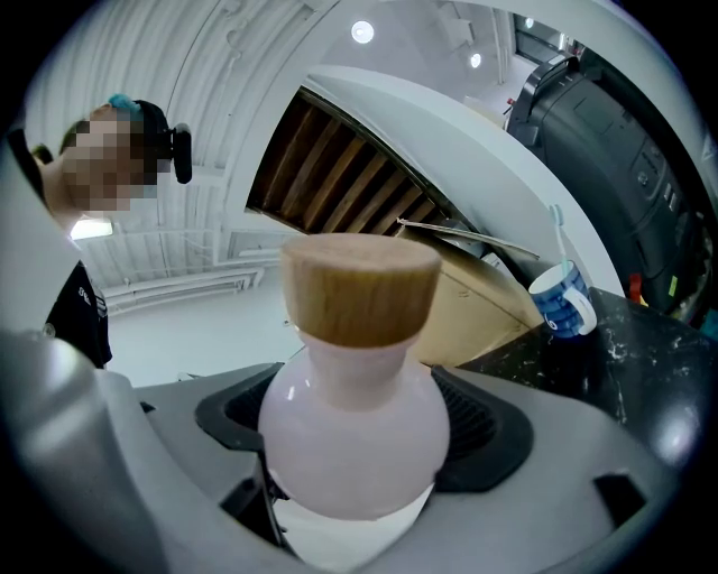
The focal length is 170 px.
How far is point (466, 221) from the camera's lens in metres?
1.802

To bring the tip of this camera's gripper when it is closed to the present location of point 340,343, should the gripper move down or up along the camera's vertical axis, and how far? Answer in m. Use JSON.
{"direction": "up", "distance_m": 0.035}

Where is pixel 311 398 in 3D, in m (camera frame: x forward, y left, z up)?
(0.058, 0.019, -0.046)

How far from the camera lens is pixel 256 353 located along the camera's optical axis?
1963mm

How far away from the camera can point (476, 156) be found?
0.451m

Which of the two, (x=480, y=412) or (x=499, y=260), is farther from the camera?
(x=499, y=260)

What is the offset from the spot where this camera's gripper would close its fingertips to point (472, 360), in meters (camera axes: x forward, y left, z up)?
(0.198, -0.249, -0.112)

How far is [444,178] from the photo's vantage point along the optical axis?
116.8 centimetres

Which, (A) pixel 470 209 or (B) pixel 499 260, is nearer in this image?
(B) pixel 499 260

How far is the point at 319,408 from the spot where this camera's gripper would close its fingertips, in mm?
52

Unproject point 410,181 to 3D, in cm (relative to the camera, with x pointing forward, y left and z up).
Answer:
(167.8, -56.3, 113.6)

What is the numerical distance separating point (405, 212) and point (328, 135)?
1213mm

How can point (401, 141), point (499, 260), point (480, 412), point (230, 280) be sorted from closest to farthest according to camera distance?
1. point (480, 412)
2. point (499, 260)
3. point (401, 141)
4. point (230, 280)

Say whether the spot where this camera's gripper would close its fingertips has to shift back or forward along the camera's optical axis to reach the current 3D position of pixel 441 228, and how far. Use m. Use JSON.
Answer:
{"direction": "forward", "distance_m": 0.155}

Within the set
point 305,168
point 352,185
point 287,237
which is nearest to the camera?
point 305,168

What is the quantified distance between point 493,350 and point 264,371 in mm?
392

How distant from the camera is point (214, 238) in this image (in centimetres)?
143.9

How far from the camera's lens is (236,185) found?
47.52 inches

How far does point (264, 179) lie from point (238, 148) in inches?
21.74

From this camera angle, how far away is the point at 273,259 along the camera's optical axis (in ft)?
7.639

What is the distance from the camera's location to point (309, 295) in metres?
0.045

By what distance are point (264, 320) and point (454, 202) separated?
2972 mm

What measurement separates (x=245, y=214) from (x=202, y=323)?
151.8 cm

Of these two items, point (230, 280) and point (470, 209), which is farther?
point (230, 280)

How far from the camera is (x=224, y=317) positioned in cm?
195.4

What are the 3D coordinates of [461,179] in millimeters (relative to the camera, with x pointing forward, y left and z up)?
(832, -611, 618)

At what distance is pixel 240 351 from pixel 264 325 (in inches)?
19.98
